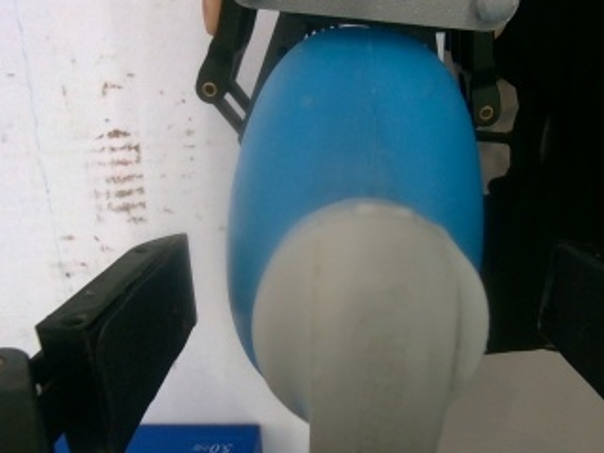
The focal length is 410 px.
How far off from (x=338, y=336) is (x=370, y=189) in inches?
1.45

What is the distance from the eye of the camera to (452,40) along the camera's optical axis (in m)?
0.183

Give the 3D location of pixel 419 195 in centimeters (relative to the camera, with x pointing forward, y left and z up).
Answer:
(9.8, -2.9, 0.8)

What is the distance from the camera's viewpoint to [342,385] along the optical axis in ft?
0.242

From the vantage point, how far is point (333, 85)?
10.7cm

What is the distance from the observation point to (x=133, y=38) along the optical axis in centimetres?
32.1

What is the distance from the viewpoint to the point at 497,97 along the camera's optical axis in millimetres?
169

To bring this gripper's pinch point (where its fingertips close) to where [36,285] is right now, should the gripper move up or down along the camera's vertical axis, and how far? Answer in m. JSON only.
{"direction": "down", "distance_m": 0.042}

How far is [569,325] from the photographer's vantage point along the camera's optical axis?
8.4 centimetres

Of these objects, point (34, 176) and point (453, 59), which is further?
point (34, 176)

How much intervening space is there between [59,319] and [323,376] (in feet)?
0.145

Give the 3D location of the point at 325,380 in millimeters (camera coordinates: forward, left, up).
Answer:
(74, -4, -28)

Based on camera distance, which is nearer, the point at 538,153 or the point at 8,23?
the point at 8,23

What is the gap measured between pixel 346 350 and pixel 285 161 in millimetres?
51

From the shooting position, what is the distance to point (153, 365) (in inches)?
3.22

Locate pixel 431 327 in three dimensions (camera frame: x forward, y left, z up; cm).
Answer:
(7.3, -2.3, -1.8)

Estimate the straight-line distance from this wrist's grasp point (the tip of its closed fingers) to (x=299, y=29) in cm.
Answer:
9.4

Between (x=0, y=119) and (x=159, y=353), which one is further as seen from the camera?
(x=0, y=119)

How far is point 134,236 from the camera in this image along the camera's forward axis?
349 mm

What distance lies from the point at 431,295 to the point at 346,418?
27 millimetres

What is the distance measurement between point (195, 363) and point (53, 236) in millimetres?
159

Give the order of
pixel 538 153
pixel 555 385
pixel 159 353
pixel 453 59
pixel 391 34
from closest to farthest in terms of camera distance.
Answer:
pixel 159 353
pixel 391 34
pixel 453 59
pixel 538 153
pixel 555 385

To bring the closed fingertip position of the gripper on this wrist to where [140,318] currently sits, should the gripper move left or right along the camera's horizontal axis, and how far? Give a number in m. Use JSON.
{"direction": "left", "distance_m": 0.045}

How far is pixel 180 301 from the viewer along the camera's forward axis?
9.4 cm

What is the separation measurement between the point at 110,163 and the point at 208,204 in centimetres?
8.4

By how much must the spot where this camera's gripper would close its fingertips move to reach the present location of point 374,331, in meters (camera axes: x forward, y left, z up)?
(-0.041, 0.003, -0.011)

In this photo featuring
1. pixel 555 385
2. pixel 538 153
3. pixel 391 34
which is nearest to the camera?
pixel 391 34
